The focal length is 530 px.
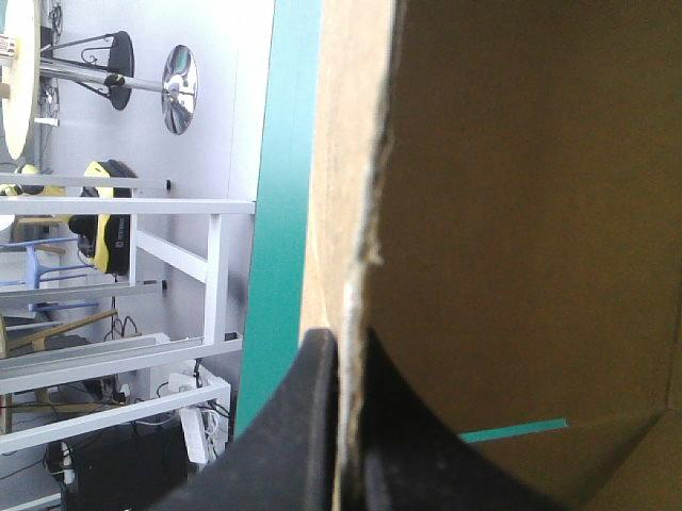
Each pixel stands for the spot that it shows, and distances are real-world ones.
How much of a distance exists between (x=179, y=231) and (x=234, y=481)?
6.702 feet

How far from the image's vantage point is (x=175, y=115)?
6.781ft

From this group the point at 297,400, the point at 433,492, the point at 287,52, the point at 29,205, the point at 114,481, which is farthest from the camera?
the point at 114,481

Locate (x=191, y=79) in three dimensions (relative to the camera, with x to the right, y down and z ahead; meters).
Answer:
(-0.534, -0.552, 1.945)

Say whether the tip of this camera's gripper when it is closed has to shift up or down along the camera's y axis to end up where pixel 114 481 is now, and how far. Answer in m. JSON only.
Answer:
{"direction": "down", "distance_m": 0.855}

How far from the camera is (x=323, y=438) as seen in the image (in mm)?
76

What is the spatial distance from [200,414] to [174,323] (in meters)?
0.433

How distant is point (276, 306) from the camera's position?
1.520 ft

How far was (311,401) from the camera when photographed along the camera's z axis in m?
0.085

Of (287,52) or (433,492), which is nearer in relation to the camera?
(433,492)

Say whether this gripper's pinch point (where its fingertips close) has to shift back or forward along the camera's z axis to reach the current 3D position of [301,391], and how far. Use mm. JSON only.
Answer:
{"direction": "back", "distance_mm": 32}

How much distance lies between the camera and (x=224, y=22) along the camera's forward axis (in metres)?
1.749

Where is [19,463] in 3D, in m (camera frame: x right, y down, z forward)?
(-1.384, 1.027, 2.323)

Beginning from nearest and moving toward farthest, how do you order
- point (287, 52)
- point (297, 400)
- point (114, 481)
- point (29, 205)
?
point (297, 400) < point (287, 52) < point (29, 205) < point (114, 481)

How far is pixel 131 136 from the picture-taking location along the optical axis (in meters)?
2.425

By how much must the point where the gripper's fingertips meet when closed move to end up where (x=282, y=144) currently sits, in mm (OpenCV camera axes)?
(-47, -104, 326)

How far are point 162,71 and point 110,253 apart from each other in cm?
84.1

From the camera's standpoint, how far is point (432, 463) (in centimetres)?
6.7

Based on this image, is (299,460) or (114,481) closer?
(299,460)

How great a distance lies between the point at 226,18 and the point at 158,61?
564 millimetres

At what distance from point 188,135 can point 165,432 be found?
110.9 cm

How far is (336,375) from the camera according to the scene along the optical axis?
0.097 metres

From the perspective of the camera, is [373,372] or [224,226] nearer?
[373,372]

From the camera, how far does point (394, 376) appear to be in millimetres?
93

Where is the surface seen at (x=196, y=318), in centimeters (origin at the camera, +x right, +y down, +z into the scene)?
(-52.7, 33.8, 198.7)

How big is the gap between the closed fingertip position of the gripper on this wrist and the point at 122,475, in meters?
2.091

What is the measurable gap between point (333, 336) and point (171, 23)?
2206mm
